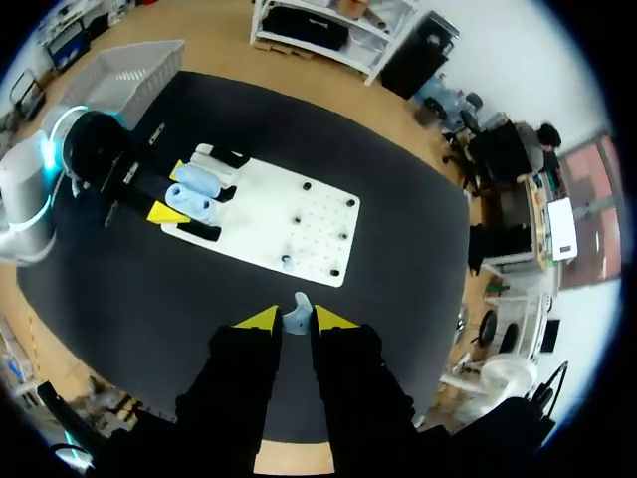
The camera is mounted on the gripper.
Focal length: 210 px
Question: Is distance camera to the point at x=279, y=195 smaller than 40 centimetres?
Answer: Yes.

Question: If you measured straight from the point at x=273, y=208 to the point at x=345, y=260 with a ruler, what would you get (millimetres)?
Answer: That's roughly 142 millimetres.

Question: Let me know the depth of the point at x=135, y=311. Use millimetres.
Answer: It's roughly 238 millimetres from the lens.

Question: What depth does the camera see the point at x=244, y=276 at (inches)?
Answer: It's about 11.7 inches away.

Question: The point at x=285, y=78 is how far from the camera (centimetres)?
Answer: The depth is 124.7 centimetres.

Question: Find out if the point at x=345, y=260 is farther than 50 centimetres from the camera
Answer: No.

